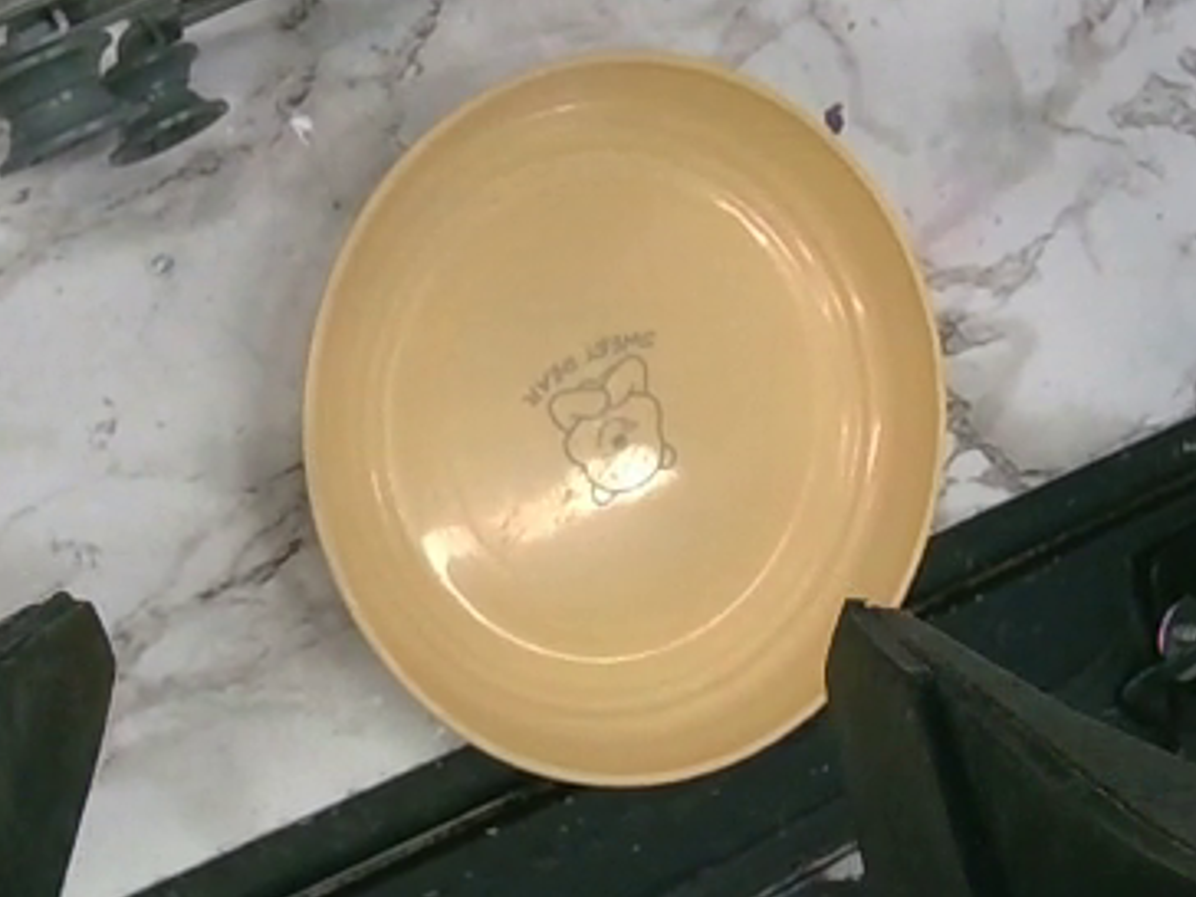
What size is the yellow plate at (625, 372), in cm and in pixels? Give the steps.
Actual size: about 19.8 cm
Opposite edges: (624, 57), (624, 783)
Apparent size = 783 - 57 = 726 px
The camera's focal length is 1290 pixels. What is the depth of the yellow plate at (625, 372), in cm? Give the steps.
Depth = focal length * actual size / apparent size = 1290 * 19.8 / 726 = 35.2 cm
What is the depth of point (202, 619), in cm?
33.4
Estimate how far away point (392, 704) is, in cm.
35.6
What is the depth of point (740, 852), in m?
0.407
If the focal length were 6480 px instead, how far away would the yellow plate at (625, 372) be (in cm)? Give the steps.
Depth = focal length * actual size / apparent size = 6480 * 19.8 / 726 = 176.7 cm
